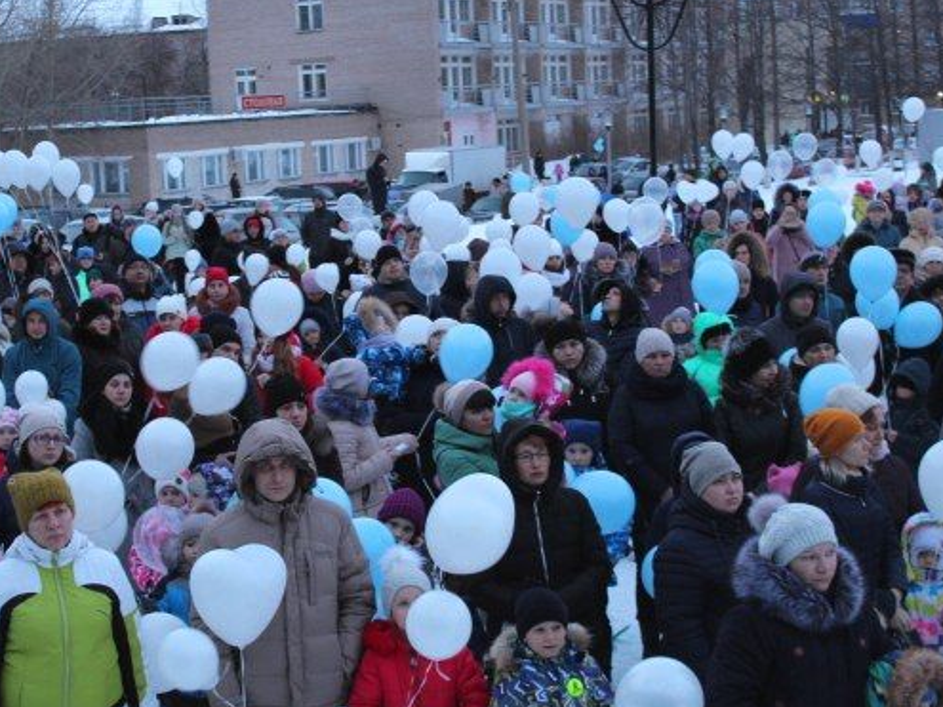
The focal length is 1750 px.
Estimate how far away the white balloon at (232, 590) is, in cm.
517.2
